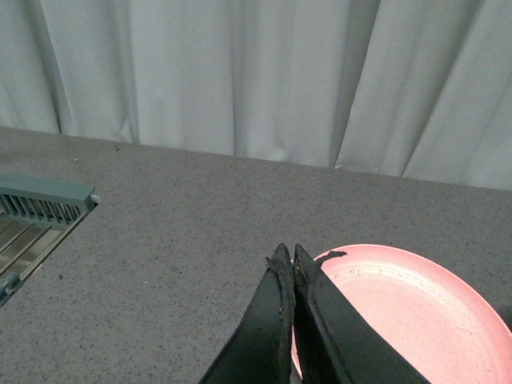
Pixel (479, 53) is 23 centimeters above the table.
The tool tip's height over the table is 24 centimeters.
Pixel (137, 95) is 11 centimeters above the table.
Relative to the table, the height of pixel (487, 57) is 23 centimeters.
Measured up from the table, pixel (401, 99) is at 15 centimeters.
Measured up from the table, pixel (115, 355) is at 0 centimeters.
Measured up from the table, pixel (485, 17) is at 27 centimeters.
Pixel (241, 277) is 0 centimeters above the table.
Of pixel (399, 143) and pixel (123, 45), pixel (399, 143) is lower.
